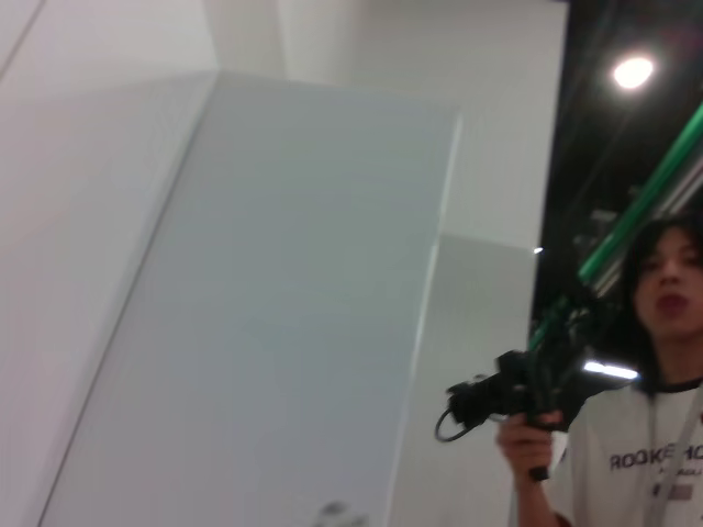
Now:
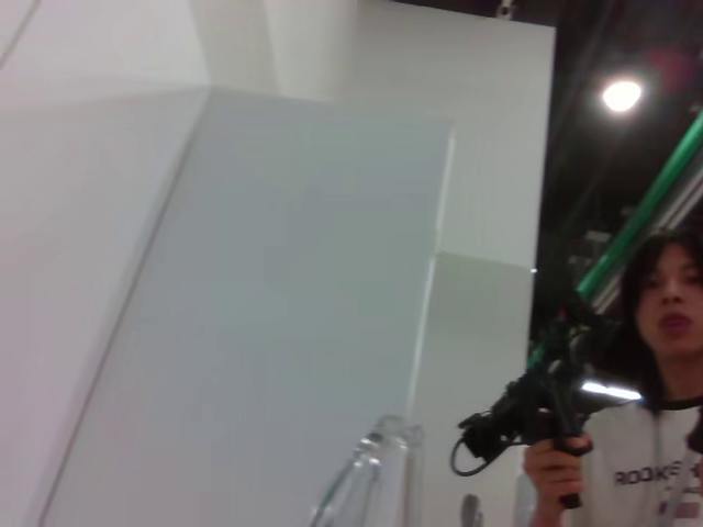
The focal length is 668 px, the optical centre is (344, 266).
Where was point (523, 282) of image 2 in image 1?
[525, 264]
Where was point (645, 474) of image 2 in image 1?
[640, 457]
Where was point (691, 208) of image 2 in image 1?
[699, 188]
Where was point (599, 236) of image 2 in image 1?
[605, 215]
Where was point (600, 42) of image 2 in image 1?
[612, 18]
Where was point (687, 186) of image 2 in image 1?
[695, 166]
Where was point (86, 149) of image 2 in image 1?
[95, 137]
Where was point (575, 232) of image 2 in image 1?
[581, 211]
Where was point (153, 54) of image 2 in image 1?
[161, 39]
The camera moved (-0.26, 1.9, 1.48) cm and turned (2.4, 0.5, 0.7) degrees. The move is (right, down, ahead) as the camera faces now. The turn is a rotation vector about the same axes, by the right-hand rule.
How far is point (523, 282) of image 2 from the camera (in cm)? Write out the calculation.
Match in image 1: (525, 264)
Lens distortion: small
Without the rotation = (525, 264) rotated by (-2.4, -0.5, -0.7) degrees = (519, 290)
Shift in y = 290 - 282 = 8 px, too small to triangulate
Depth ≈ 202.1 cm
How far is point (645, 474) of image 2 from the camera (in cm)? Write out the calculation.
Match in image 1: (640, 457)
Lens distortion: small
Without the rotation = (640, 457) rotated by (-2.4, -0.5, -0.7) degrees = (639, 483)
Shift in y = 483 - 474 = 9 px, too small to triangulate
Depth ≈ 106.1 cm
